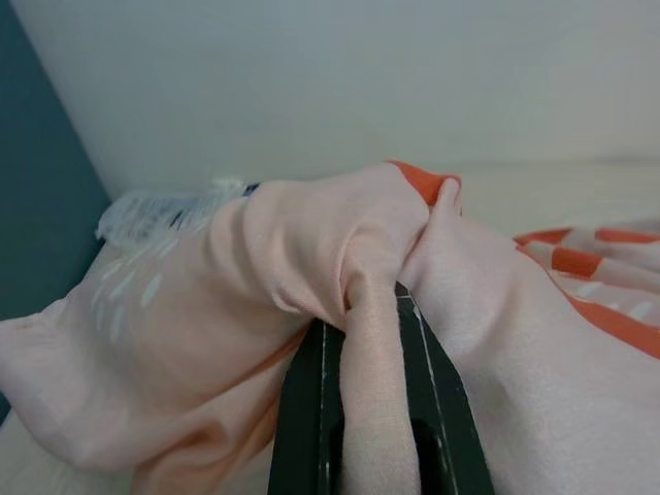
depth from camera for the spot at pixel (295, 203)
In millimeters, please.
The spot at pixel (295, 203) sits about 115 mm away.
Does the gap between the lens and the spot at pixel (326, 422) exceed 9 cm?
No
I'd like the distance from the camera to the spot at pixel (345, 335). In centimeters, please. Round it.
Roughly 8 cm from the viewpoint.
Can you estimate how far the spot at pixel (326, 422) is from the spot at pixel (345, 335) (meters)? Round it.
Close to 0.02 m.
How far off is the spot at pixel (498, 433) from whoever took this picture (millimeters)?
Close to 80 mm.
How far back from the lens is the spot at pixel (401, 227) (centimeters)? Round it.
It's 11 cm away.
